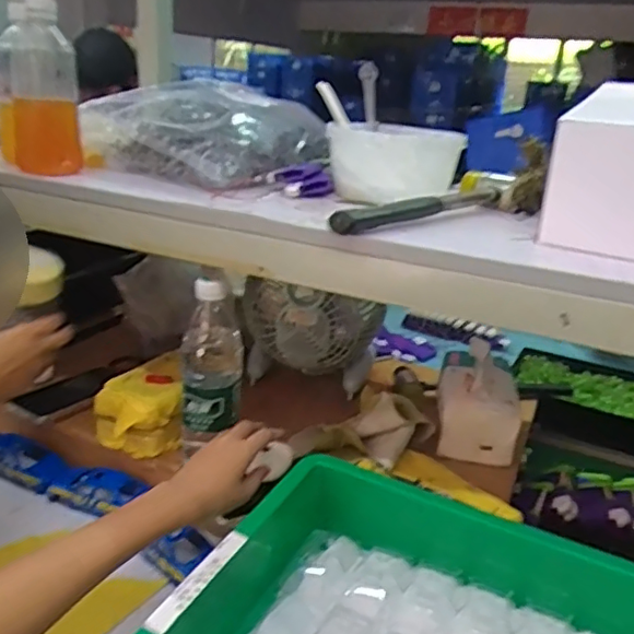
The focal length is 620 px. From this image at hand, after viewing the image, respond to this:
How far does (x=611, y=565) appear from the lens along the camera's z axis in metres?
0.509

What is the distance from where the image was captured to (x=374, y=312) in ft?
2.937

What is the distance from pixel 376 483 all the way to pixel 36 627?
0.986 feet

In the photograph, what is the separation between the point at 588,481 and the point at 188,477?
1.823 feet

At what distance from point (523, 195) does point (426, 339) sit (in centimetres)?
58.6

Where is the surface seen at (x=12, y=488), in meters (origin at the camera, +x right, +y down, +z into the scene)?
(-0.373, 0.210, 0.765)

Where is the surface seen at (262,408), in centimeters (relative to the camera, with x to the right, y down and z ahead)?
(-7.6, 12.7, 87.1)

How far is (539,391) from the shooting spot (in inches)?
37.36

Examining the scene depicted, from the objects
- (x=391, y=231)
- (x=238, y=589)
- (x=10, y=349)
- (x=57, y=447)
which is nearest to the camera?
(x=238, y=589)

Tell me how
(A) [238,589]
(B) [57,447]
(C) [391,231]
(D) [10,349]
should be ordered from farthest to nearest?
1. (B) [57,447]
2. (D) [10,349]
3. (C) [391,231]
4. (A) [238,589]

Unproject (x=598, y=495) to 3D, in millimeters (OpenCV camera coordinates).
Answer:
(361, 229, 801)

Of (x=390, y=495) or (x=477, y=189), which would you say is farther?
(x=477, y=189)

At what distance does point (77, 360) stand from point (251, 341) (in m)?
0.267

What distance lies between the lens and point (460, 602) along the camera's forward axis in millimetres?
509

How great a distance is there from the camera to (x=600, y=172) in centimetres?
54.1

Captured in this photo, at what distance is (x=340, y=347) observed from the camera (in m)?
0.897

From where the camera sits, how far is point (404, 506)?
22.95 inches

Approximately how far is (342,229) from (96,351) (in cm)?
56.5

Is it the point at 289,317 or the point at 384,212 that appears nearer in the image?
the point at 384,212

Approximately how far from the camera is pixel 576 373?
1.108 meters

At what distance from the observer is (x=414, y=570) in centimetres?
54.1

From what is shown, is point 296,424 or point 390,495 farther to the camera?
point 296,424

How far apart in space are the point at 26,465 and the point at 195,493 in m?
0.355
